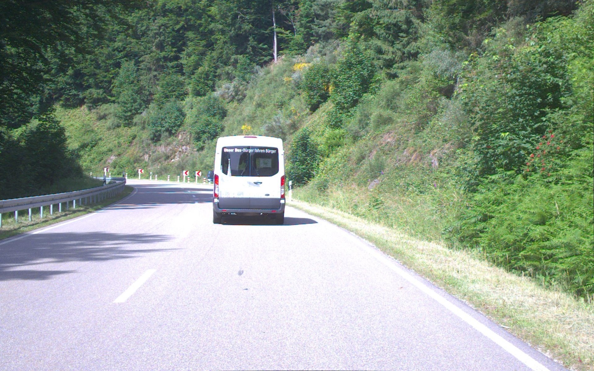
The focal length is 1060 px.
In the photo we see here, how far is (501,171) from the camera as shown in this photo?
23041mm

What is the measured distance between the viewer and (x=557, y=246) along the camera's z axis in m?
16.7

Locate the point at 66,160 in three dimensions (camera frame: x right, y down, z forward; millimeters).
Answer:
(-17011, -1596, 78796)

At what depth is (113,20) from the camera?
47307 mm

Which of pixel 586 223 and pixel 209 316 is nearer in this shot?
pixel 209 316

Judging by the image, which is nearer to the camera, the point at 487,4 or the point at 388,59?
the point at 487,4

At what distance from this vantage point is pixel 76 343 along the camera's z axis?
9.33 meters

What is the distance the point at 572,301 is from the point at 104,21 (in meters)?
37.4

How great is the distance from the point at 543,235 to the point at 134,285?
707 cm

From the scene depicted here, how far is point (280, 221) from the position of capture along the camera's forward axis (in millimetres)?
30493

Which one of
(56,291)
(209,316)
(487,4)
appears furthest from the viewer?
(487,4)

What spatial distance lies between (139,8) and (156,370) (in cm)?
4107

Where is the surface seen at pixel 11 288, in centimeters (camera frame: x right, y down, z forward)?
(-362, 136, 1352)

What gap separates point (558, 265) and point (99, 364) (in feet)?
32.3

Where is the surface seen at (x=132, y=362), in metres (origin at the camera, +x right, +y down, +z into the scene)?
(-1.28, 1.42, 8.34)

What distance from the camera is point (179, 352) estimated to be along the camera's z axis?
8.80 metres

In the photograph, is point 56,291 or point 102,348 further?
point 56,291

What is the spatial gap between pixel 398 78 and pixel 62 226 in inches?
1729

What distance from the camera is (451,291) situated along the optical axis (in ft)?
44.4

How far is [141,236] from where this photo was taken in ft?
78.0

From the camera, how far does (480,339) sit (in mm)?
9734

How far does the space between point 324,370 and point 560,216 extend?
10.6 meters

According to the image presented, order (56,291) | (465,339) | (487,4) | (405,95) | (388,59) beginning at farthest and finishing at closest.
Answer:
(388,59) > (405,95) > (487,4) > (56,291) > (465,339)
